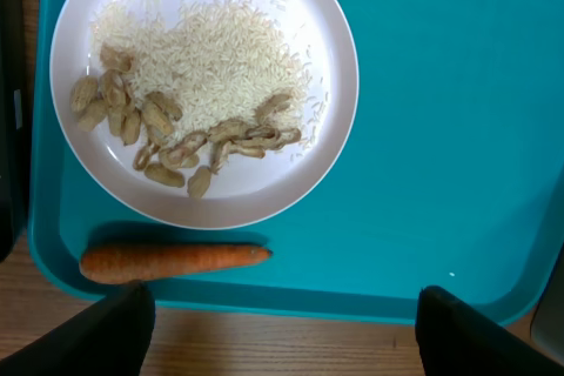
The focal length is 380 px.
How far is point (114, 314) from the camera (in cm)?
7.7
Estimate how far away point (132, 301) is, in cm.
8.5
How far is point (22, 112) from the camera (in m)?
0.227
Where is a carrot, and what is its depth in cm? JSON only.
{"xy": [114, 263], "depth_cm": 25.2}
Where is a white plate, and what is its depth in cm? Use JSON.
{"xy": [257, 187], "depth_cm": 27.4}
